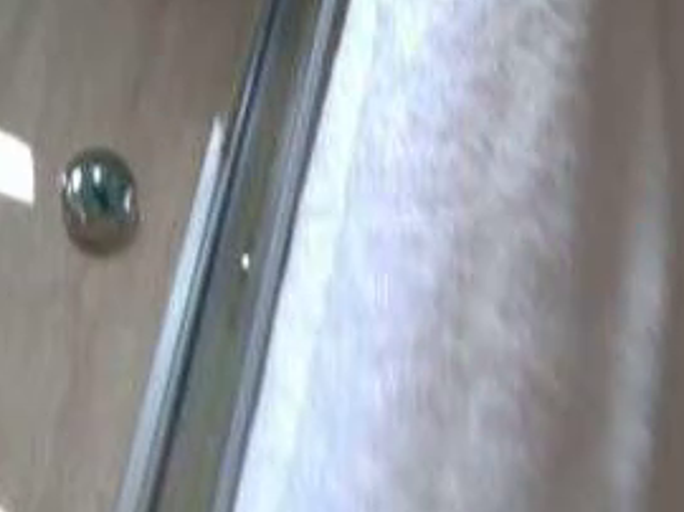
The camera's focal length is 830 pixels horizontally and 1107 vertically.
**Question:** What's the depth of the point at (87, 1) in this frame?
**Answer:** 110.1 cm

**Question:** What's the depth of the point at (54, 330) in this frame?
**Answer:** 96.1 cm

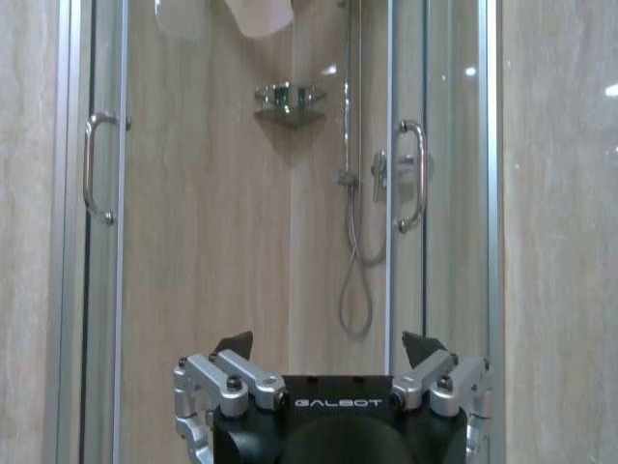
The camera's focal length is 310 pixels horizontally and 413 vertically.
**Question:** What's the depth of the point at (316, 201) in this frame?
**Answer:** 131.0 cm

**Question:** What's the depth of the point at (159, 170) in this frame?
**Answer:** 104.1 cm

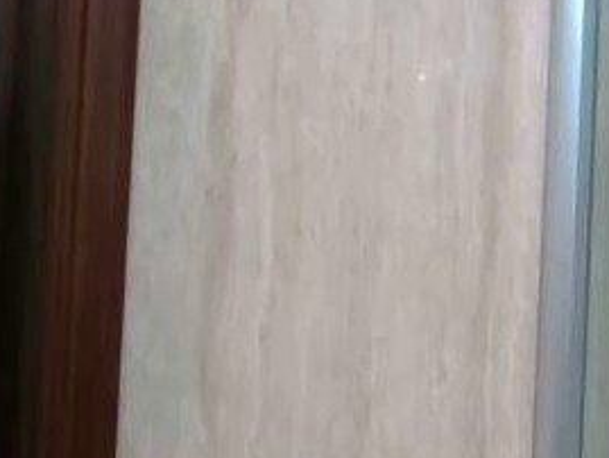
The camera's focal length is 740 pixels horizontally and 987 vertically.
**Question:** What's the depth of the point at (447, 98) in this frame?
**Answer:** 78.0 cm

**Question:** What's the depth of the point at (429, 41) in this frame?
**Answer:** 77.3 cm

